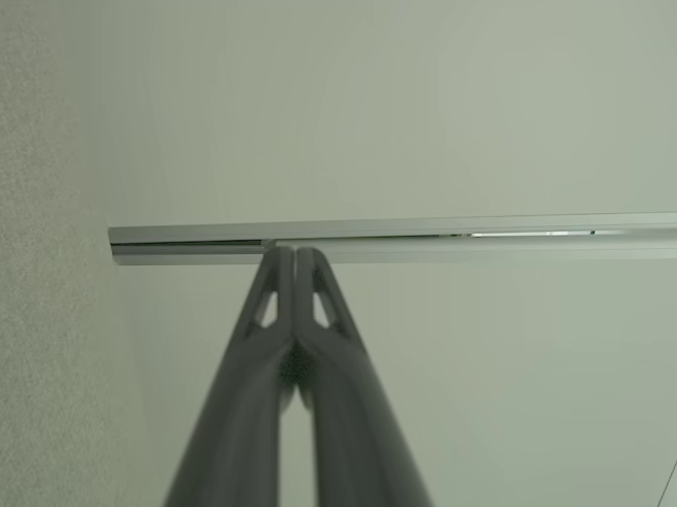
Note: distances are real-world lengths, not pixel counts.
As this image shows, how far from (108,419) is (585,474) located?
0.87 metres

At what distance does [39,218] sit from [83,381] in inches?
4.69

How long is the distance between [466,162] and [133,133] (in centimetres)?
45.1

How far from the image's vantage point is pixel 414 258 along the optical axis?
2.455 feet

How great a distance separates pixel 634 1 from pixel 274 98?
1.460ft

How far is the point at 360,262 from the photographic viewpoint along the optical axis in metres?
0.76

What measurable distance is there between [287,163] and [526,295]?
0.41 meters

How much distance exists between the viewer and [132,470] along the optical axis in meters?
0.44

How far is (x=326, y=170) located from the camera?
69.4cm

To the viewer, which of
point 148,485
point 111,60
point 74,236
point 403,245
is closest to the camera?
point 74,236

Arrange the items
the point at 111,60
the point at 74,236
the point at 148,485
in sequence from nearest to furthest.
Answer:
the point at 74,236
the point at 148,485
the point at 111,60

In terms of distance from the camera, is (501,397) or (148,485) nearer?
(148,485)

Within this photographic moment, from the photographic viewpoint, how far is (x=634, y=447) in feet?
2.98

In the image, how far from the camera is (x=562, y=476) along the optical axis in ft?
3.07

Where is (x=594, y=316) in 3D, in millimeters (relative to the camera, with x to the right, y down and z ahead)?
(391, 95, 791)

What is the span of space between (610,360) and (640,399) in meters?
0.10

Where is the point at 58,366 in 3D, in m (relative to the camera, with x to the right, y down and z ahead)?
(-0.173, 0.071, 0.308)

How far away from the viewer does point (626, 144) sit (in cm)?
68.2

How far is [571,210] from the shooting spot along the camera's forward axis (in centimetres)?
72.6

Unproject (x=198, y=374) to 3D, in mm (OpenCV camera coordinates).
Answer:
(-234, 205, 854)

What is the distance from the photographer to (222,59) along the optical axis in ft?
2.02

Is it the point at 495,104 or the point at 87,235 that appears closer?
the point at 87,235

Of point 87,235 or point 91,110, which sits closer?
point 87,235
